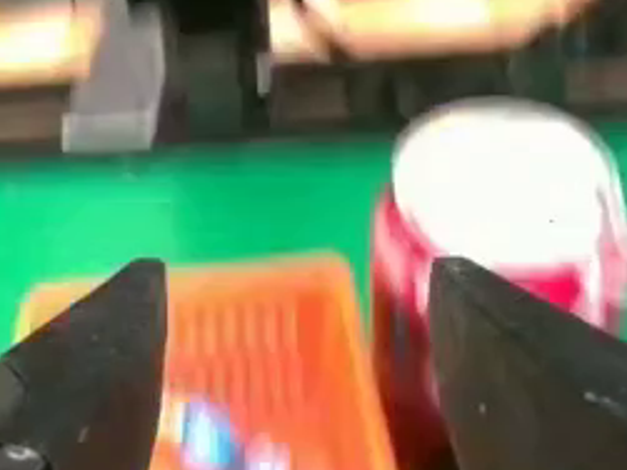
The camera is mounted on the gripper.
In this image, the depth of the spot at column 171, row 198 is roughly 39.5 cm.
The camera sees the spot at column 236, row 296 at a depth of 27.8 cm.
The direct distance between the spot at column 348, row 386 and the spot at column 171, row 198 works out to 17.2 cm.
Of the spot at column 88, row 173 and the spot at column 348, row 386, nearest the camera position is the spot at column 348, row 386.
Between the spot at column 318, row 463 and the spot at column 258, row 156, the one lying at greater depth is the spot at column 258, row 156.
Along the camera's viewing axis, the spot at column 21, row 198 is 40.0 cm out.
